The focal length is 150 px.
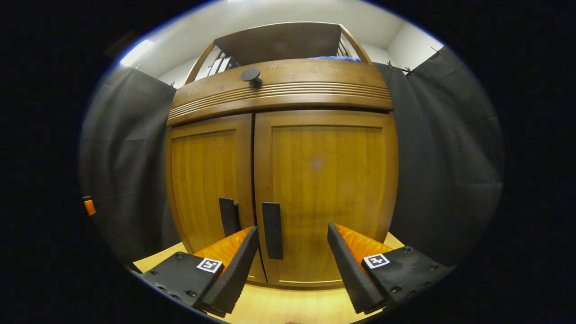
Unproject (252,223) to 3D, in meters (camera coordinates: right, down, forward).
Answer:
(-0.071, 0.130, 0.254)

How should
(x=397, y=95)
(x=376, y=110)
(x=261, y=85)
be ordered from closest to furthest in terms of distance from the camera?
(x=376, y=110), (x=261, y=85), (x=397, y=95)

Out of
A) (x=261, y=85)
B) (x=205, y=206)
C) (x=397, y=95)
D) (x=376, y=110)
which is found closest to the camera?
(x=376, y=110)

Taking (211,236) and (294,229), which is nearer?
(294,229)

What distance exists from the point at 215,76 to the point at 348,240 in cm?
44.5

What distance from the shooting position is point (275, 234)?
22.7 cm

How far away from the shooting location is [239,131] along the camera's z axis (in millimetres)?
252

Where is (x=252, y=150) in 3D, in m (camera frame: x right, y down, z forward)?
(-0.066, -0.032, 0.255)

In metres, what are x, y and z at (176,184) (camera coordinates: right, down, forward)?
(-0.283, 0.055, 0.277)

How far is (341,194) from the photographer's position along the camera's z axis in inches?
9.14

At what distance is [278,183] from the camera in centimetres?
24.6

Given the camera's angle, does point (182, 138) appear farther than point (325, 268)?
Yes

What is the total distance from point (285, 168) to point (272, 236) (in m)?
0.141

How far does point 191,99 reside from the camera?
0.879ft

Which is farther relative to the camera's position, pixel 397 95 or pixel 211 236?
pixel 397 95

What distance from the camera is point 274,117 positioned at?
24.2cm

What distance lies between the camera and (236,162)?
0.255 m

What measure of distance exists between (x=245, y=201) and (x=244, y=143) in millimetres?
122

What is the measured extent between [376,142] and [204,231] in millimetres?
434

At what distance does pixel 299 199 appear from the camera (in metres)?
0.242

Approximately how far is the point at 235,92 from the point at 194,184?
244 mm

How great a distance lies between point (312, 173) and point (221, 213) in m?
0.185

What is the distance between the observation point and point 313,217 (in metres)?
0.240
